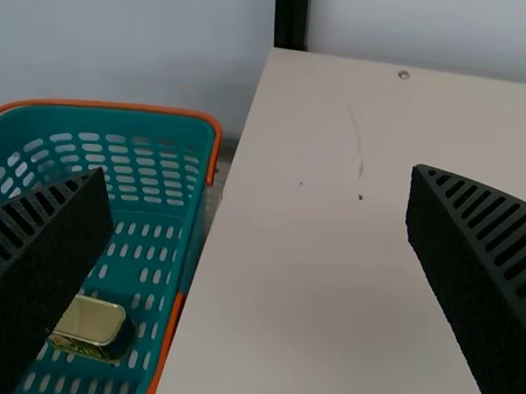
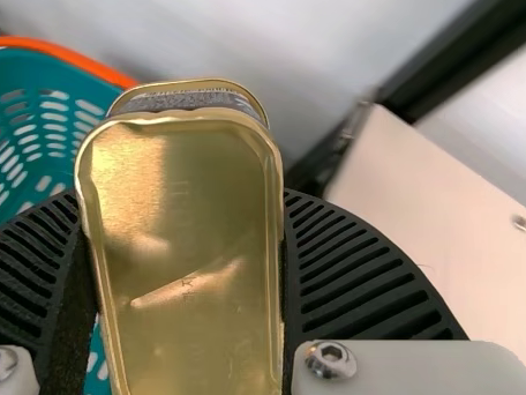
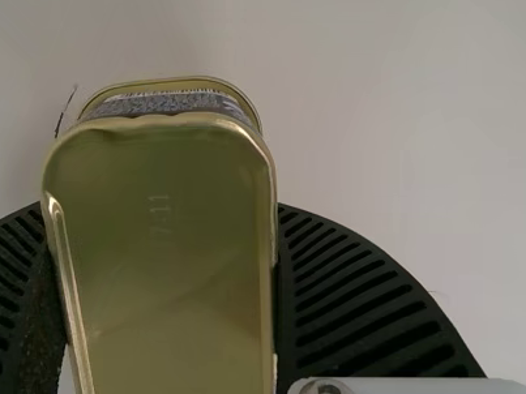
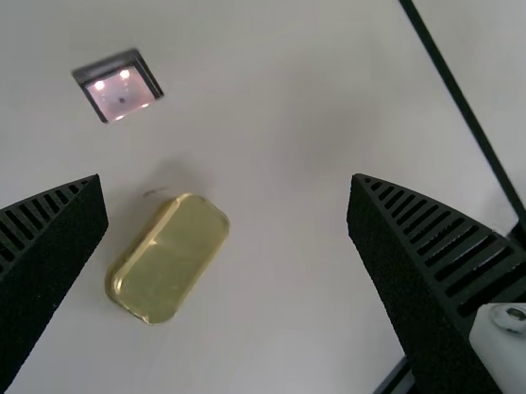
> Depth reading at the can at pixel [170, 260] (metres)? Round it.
Depth: 0.26 m.
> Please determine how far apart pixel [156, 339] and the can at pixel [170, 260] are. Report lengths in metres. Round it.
About 0.08 m.
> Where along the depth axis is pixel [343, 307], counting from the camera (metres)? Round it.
The depth is 0.38 m.
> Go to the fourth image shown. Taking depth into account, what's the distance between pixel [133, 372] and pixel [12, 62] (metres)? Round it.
They're about 0.26 m apart.
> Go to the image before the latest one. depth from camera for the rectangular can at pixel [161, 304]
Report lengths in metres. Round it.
Close to 0.11 m.
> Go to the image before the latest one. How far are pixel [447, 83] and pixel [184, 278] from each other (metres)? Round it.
My estimate is 0.13 m.
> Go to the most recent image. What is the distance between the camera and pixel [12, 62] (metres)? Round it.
Close to 0.28 m.
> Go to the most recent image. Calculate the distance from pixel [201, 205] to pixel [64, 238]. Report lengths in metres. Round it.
About 0.17 m, straight-line.
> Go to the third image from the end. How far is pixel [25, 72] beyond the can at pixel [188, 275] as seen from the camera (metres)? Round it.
Depth difference is 0.26 m.
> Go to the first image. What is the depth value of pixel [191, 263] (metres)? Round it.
Approximately 0.43 m.
